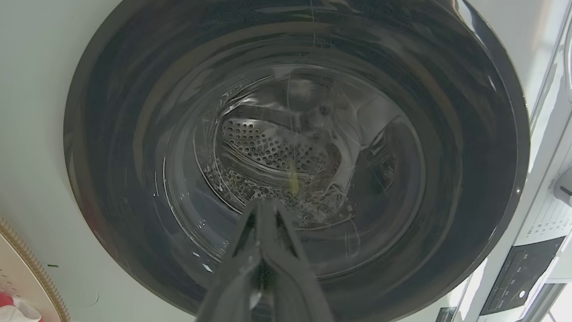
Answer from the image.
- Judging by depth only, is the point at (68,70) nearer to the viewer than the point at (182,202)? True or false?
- true
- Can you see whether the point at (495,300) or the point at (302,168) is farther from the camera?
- the point at (495,300)
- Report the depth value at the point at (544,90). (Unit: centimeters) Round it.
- 36 centimetres
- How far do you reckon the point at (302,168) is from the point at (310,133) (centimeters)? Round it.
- 5 centimetres
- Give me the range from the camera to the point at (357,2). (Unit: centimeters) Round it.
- 29 centimetres
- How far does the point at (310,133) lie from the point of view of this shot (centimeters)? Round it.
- 40 centimetres
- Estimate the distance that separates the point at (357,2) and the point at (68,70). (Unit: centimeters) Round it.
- 29 centimetres
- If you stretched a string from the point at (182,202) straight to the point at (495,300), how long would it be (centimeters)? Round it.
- 52 centimetres
